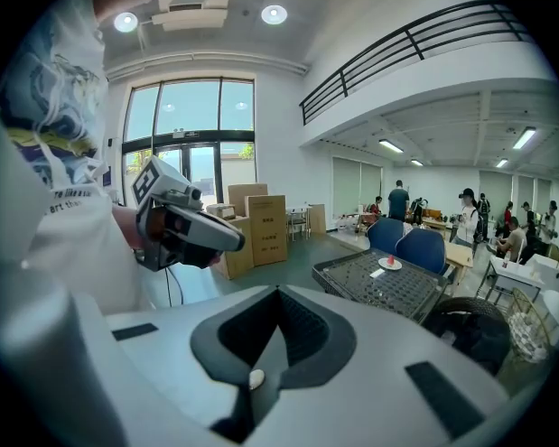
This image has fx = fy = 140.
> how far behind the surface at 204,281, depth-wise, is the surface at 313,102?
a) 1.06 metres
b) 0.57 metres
a)
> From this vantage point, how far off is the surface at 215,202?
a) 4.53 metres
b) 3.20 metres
b)
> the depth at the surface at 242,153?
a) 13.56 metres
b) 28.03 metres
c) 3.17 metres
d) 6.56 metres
c)
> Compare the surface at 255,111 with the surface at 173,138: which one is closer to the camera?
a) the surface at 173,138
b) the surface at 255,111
a)
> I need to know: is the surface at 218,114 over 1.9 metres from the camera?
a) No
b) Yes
b)
